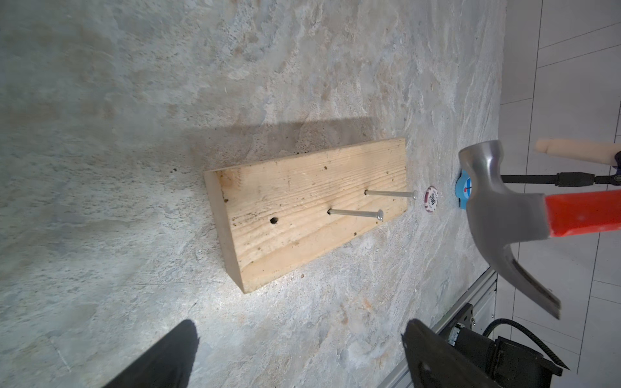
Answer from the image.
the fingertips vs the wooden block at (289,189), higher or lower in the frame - Lower
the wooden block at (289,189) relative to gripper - Left: 0.008 metres, then up: 0.026 metres, then forward: 0.080 metres
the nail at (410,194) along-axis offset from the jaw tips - 0.120 metres
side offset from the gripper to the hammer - Right: 0.127 metres
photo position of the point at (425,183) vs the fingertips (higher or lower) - Higher
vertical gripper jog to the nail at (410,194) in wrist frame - Up: 0.004 metres
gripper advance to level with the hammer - 0.052 metres
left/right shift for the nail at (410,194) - Right: 0.102 metres
